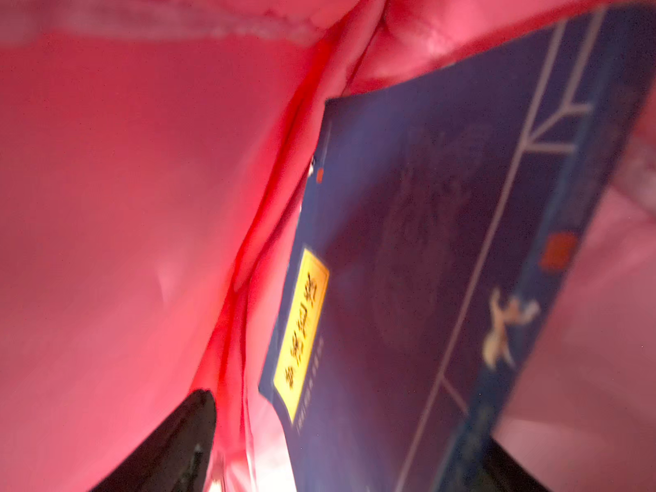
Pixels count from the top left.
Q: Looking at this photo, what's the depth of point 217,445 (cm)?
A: 21.5 centimeters.
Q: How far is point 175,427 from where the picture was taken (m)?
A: 0.071 meters.
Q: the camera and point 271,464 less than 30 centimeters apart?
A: Yes.
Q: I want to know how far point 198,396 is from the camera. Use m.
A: 0.084 meters.
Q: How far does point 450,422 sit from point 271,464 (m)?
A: 0.174 meters.
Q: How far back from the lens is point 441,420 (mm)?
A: 70 millimeters.
